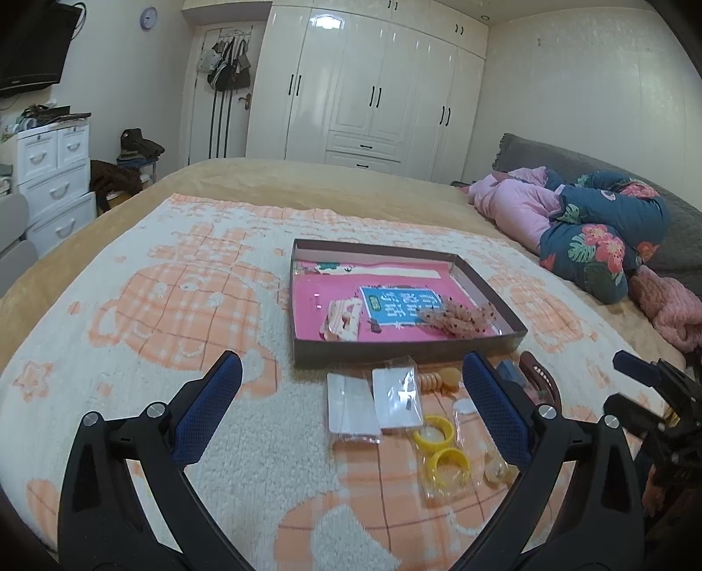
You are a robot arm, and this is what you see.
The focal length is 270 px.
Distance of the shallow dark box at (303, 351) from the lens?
9.4 inches
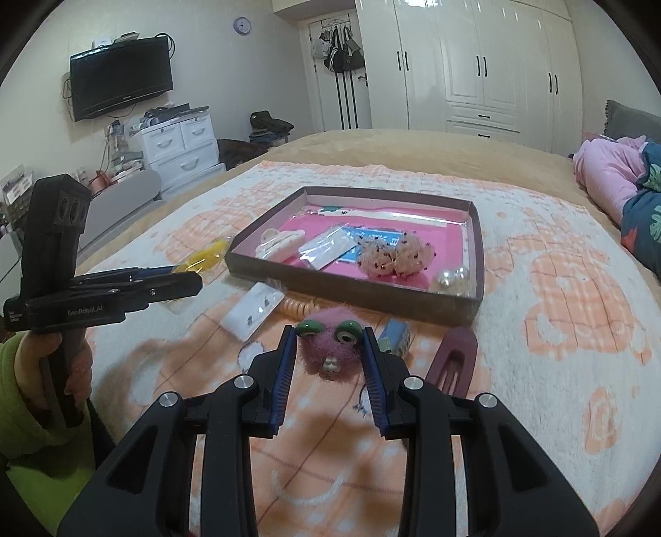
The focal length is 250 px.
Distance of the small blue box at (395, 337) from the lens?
7.1 inches
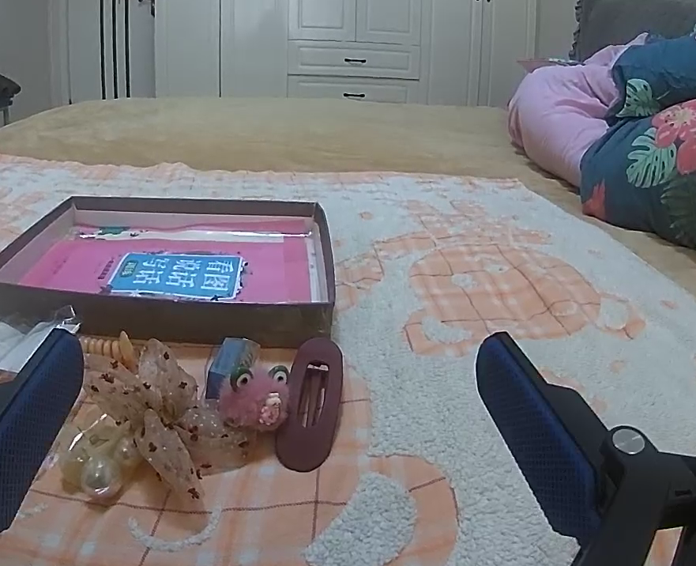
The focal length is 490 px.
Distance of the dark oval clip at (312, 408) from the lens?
11.0 inches
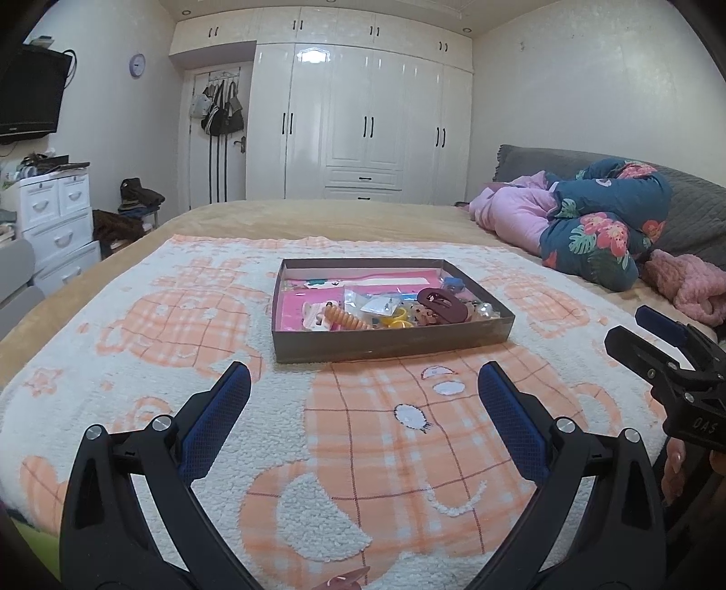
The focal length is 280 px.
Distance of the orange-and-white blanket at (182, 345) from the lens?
10.6 inches
